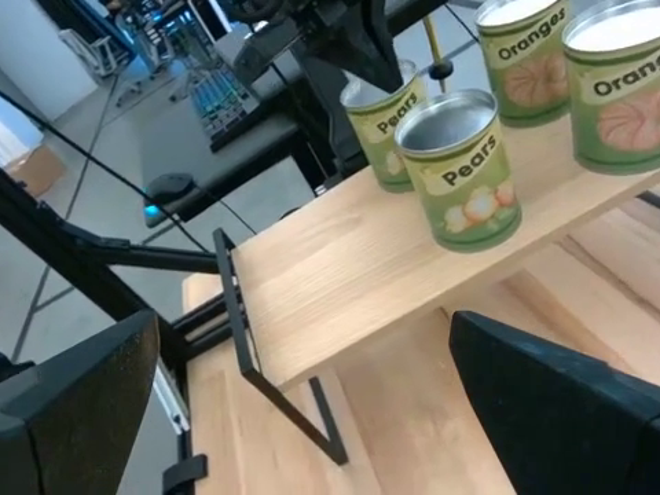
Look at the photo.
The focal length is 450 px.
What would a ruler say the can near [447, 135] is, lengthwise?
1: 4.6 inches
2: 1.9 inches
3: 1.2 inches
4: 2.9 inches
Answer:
1: 4.6 inches
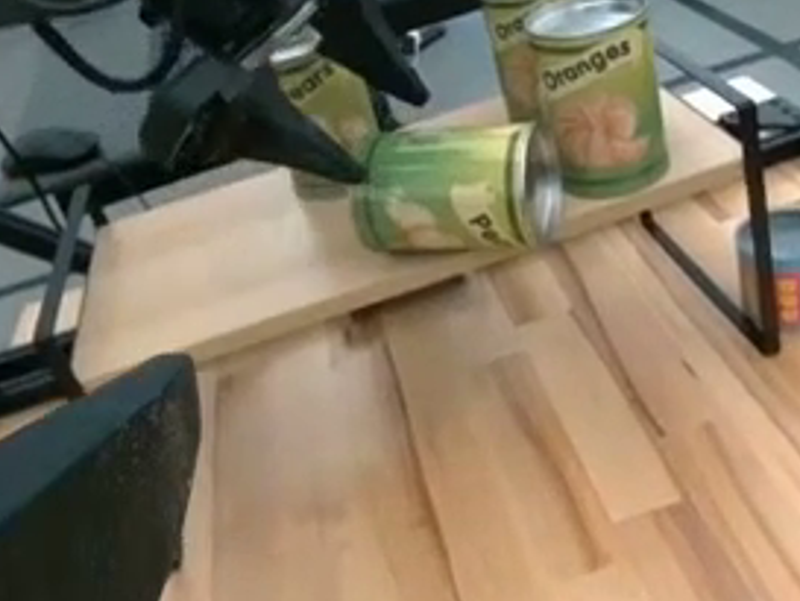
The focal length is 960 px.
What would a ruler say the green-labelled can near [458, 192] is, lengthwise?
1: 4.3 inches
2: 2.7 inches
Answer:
1: 4.3 inches
